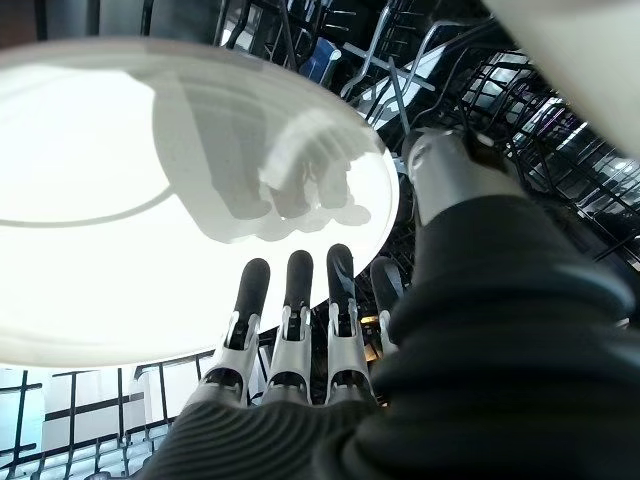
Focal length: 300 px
### What's nearer the camera in this picture, the spot at pixel (x=237, y=244) or the spot at pixel (x=346, y=173)?
The spot at pixel (x=346, y=173).

### In this picture, how far from the camera is the spot at pixel (x=354, y=137)?
0.114 m.

### Measure the spot at pixel (x=354, y=137) to the spot at pixel (x=237, y=244), straight line.
0.086 m.

